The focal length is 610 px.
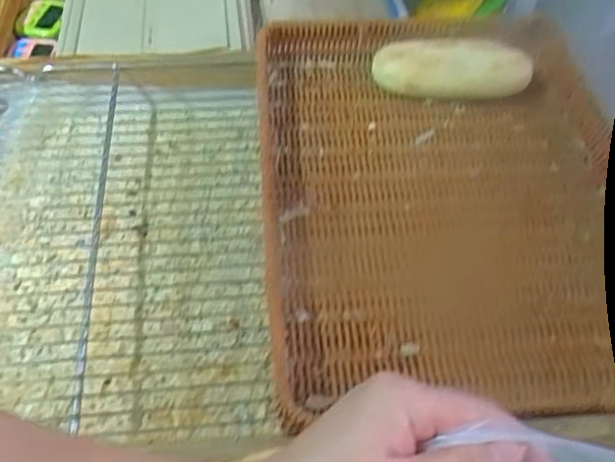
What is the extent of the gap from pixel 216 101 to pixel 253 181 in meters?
0.106

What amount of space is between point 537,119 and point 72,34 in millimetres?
604

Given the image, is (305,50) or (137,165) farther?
(305,50)

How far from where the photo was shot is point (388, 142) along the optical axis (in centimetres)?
54.5

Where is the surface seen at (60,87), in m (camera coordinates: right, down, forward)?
(-0.242, -0.140, 0.594)

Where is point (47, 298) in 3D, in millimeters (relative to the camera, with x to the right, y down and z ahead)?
(-215, 56, 503)

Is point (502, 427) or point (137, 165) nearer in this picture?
point (502, 427)

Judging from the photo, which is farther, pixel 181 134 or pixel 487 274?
pixel 181 134

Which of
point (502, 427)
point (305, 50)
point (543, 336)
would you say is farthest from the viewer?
point (305, 50)

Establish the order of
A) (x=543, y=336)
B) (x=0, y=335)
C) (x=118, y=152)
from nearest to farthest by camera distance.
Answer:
1. (x=543, y=336)
2. (x=0, y=335)
3. (x=118, y=152)

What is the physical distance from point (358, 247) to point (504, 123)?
19.7cm

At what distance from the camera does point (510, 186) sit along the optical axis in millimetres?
524

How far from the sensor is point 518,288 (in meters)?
0.465

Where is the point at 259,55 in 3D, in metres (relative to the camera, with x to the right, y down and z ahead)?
(-0.048, -0.175, 0.608)

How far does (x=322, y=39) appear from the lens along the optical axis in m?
0.599

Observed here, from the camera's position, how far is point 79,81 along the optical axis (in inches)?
23.47

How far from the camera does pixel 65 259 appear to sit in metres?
0.504

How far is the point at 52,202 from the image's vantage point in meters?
0.533

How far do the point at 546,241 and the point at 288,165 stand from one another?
224mm

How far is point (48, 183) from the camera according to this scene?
542mm

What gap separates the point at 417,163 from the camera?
0.537m

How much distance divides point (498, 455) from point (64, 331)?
36.9 centimetres

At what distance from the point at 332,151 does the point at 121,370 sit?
253mm
